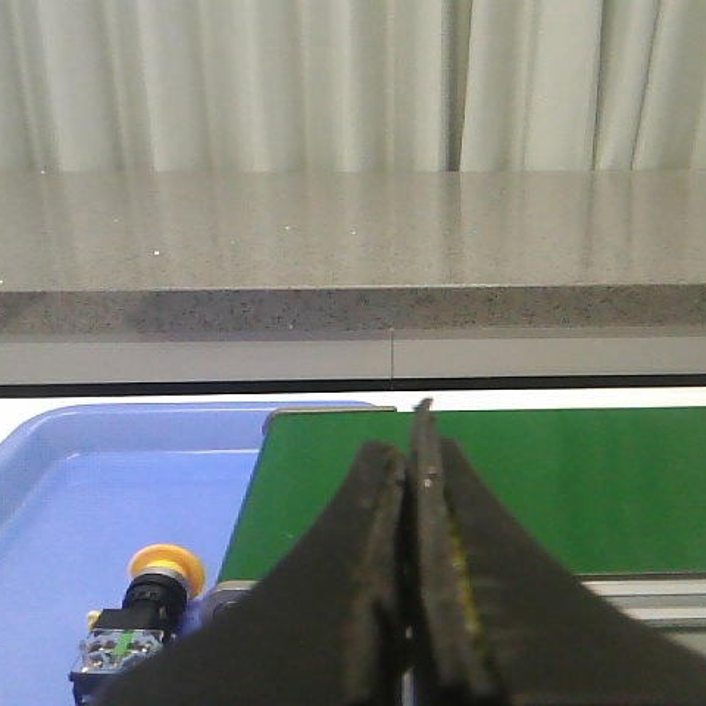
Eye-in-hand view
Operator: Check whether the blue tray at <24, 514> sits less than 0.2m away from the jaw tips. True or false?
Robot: false
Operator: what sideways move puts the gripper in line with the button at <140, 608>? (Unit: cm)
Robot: 12.1cm to the left
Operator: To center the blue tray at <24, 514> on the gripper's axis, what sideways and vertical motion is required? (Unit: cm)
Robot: 22.5cm to the left, 18.8cm down
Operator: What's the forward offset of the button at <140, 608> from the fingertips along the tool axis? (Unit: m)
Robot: 0.177m
